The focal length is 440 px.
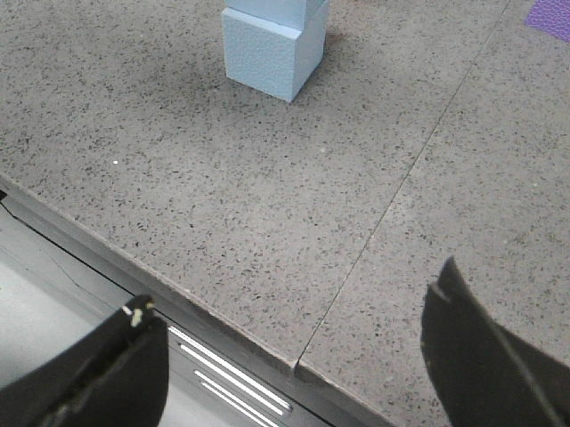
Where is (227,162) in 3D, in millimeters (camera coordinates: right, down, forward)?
(-39, -29, 315)

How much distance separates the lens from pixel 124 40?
377mm

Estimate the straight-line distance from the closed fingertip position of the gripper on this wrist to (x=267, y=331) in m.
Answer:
0.143

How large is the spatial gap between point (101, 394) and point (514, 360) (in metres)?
0.075

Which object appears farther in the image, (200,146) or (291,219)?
(200,146)

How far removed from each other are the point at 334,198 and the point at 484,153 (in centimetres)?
12.3

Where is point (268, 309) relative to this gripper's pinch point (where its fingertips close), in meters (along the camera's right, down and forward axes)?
(-0.011, 0.031, 0.143)

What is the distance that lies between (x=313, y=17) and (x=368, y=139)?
0.315 ft

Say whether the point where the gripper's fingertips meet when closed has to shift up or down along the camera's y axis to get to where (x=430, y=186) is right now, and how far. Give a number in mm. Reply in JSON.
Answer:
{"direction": "up", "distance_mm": 44}

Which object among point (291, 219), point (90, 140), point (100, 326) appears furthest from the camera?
point (90, 140)

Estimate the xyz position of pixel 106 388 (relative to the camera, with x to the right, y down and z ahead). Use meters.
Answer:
(-0.033, 0.035, 0.084)

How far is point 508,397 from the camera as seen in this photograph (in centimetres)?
7.4

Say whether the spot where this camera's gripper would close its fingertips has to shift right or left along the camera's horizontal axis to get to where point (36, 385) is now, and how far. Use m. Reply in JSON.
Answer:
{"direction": "left", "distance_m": 0.044}

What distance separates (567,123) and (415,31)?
150mm

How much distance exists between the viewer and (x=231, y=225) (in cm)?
28.8

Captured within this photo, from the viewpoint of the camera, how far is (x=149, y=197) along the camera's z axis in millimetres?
296

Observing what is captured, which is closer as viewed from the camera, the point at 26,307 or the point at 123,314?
the point at 123,314

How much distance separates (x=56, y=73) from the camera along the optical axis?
0.352 m

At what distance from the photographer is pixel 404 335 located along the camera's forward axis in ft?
0.837

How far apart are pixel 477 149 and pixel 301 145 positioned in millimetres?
133

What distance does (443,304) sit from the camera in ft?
0.331

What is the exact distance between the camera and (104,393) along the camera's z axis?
0.273 feet

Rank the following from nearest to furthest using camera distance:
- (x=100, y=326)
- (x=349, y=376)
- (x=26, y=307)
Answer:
(x=100, y=326), (x=349, y=376), (x=26, y=307)

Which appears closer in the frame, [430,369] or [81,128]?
[430,369]

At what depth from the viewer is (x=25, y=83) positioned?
0.345 metres

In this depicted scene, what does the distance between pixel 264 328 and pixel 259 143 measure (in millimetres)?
138

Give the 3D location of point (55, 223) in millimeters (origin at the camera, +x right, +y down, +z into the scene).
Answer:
(-153, 14, 299)
